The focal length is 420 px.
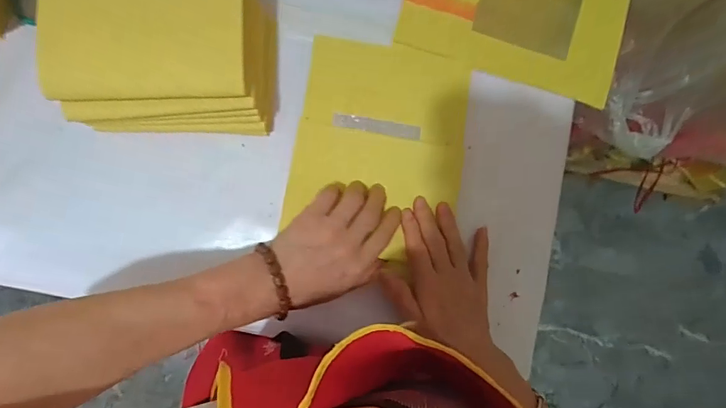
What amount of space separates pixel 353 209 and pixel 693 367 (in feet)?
5.448

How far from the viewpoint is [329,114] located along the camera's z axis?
1.341ft

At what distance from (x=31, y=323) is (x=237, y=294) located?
4.64 inches

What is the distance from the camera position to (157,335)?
278 mm

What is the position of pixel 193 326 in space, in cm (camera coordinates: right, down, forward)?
(-11.6, 8.4, 29.2)

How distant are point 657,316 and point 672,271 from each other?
17.0 cm

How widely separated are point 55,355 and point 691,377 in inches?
71.49

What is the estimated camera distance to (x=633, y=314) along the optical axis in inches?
57.40

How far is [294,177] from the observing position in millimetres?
391

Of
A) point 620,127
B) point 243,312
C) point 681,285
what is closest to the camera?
point 243,312

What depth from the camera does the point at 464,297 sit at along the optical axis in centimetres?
37.5

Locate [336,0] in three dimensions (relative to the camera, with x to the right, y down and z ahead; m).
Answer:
(-0.033, -0.251, 0.523)

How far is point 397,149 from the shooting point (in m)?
0.412

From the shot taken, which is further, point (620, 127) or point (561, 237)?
point (561, 237)

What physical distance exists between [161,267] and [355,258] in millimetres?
199

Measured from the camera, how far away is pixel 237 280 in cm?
31.0

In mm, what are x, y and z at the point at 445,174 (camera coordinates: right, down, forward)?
(79, -29, 406)

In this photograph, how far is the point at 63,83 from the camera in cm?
33.8

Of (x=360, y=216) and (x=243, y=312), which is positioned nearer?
(x=243, y=312)

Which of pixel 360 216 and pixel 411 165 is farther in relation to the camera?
pixel 411 165

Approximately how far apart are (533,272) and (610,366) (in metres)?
1.109

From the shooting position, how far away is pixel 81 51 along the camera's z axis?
0.343 metres

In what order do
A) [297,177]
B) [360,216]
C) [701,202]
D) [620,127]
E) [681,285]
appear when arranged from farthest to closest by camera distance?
[681,285], [701,202], [620,127], [297,177], [360,216]
